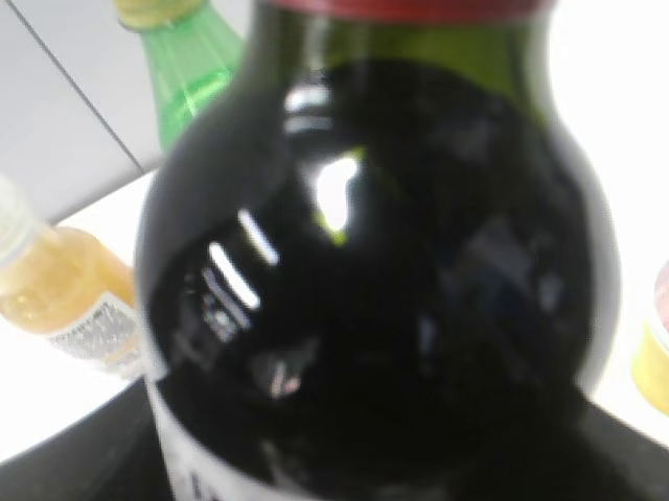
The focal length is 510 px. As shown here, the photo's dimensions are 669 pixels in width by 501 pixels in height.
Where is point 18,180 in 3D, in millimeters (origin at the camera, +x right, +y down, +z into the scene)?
(-256, -45, 415)

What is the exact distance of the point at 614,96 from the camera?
395mm

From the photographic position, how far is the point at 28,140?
1.311 ft

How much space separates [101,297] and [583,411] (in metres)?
0.215

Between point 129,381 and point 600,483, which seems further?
point 129,381

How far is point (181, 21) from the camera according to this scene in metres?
0.169

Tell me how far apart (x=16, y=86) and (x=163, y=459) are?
377 mm

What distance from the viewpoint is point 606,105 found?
0.392 metres

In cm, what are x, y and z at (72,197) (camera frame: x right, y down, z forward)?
(-23.1, -3.3, 45.1)

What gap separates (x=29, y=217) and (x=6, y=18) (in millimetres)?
208

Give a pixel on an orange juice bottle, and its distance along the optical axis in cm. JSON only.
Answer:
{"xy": [63, 287], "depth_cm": 22.6}

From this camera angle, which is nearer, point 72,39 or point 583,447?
point 583,447

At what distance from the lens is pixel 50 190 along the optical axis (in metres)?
0.436

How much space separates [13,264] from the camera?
0.206 metres

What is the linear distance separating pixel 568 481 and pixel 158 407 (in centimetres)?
6.5

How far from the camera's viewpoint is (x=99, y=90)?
404 mm

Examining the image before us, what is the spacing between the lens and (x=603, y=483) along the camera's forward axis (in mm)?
66

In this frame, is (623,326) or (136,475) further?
(623,326)
